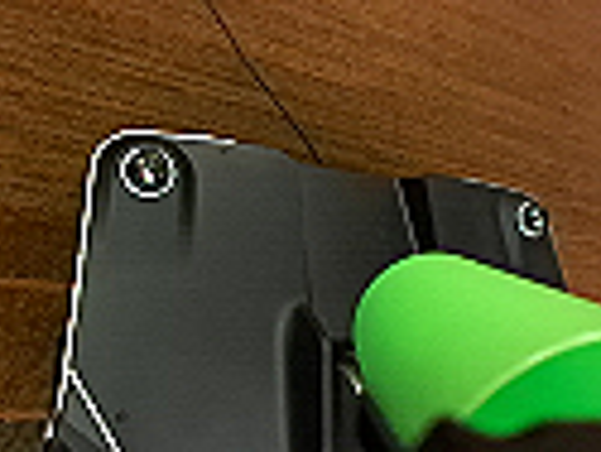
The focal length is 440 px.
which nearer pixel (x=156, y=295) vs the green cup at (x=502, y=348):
the green cup at (x=502, y=348)
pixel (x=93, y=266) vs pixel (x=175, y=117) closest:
pixel (x=93, y=266)
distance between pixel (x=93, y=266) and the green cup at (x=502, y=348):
37.6 centimeters
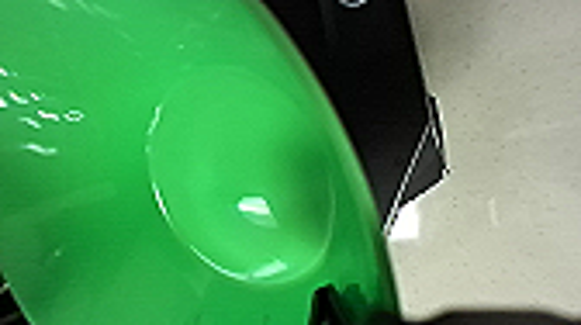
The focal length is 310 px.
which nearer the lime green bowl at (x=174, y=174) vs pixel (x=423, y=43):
the lime green bowl at (x=174, y=174)
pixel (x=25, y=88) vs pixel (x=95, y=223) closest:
pixel (x=25, y=88)
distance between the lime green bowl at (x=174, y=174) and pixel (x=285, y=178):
6.5 centimeters
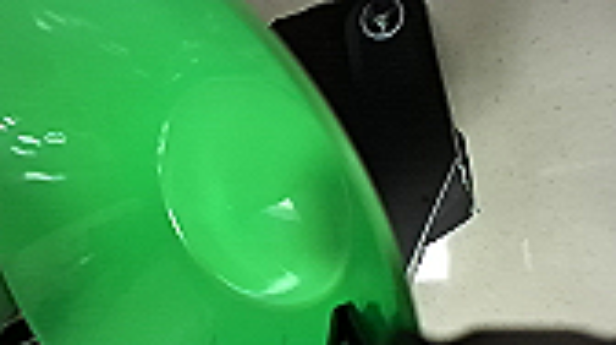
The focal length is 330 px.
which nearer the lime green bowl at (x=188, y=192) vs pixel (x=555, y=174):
the lime green bowl at (x=188, y=192)
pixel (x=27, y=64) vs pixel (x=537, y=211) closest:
pixel (x=27, y=64)
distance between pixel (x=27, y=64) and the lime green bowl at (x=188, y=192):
8.3 centimeters
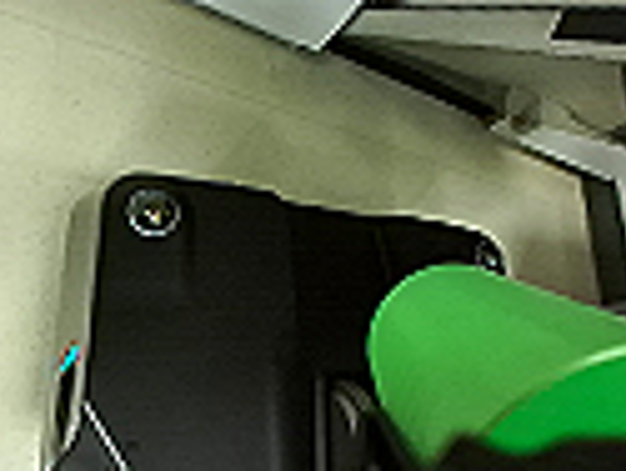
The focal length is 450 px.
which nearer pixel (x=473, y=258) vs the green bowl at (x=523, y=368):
the green bowl at (x=523, y=368)
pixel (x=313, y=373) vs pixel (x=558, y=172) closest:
pixel (x=313, y=373)
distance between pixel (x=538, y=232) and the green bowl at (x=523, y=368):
137.4 centimeters
